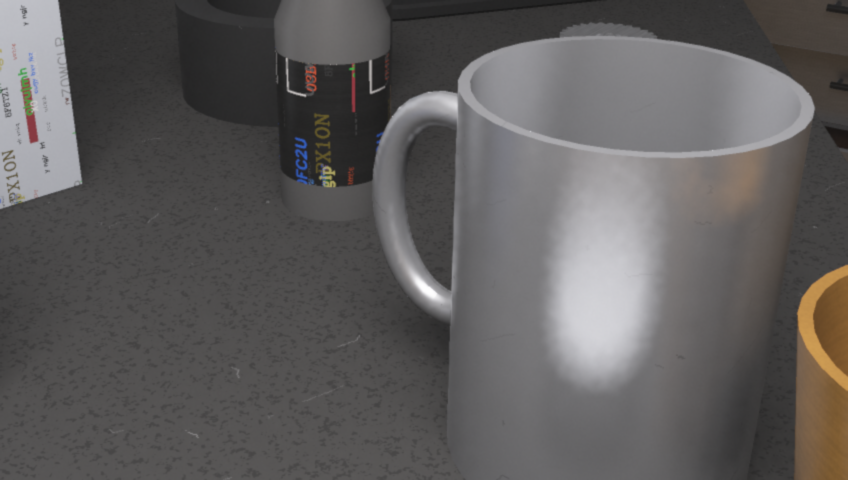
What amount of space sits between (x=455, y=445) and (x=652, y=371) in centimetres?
7.0

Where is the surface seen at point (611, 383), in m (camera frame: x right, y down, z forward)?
(0.045, 0.034, 0.274)

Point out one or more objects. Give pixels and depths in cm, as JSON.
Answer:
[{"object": "mug", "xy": [605, 254], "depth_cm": 25.9}]

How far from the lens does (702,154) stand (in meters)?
0.249

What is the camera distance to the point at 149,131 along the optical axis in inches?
21.13

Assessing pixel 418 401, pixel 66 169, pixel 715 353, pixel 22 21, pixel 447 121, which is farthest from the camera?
pixel 66 169

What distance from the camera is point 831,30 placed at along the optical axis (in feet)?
5.548

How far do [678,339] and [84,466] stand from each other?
16.6 centimetres

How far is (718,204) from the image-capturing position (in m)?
0.255

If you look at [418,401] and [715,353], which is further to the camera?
[418,401]

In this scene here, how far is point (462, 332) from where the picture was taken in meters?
0.301

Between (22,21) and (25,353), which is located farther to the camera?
(22,21)

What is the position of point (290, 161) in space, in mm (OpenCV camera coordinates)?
(-52, -31, 452)

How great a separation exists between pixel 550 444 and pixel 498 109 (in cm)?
9.2

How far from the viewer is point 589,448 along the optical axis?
0.284 metres

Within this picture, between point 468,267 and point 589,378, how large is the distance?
4.1cm

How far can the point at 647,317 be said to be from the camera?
0.266 metres

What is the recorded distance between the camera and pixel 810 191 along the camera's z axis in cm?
48.9
